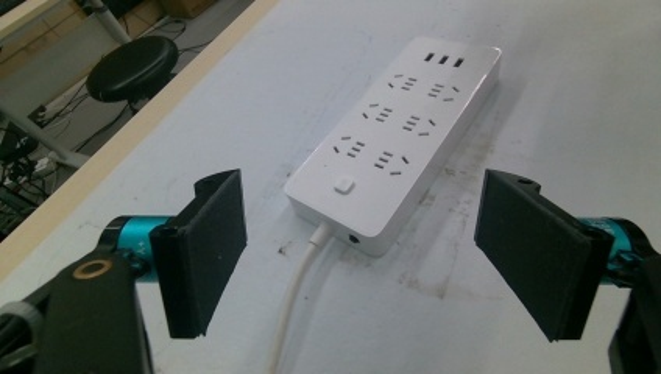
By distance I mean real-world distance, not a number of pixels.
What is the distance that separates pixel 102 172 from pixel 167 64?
2.772 ft

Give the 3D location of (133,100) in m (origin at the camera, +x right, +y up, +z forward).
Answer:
(-0.670, 0.294, 1.140)

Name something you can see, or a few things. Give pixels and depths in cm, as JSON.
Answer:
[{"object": "power strip", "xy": [402, 133], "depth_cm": 26.4}]

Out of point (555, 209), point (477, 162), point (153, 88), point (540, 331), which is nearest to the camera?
point (555, 209)

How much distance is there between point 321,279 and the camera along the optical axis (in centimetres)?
23.8

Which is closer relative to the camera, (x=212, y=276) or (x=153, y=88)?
(x=212, y=276)

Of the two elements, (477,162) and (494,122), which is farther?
(494,122)

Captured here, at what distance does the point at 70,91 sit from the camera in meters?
2.122

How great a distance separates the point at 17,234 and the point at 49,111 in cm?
223.3

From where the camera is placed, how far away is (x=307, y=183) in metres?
0.255

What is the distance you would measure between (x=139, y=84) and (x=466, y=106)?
1.078 metres

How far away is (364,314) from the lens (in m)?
0.217

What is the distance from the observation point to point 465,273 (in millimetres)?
218

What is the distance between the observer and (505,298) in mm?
203

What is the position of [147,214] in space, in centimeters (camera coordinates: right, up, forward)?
(-17.8, -2.6, 32.7)

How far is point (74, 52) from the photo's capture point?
5.082 ft

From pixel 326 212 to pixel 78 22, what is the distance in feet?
6.895

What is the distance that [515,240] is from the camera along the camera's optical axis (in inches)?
3.57
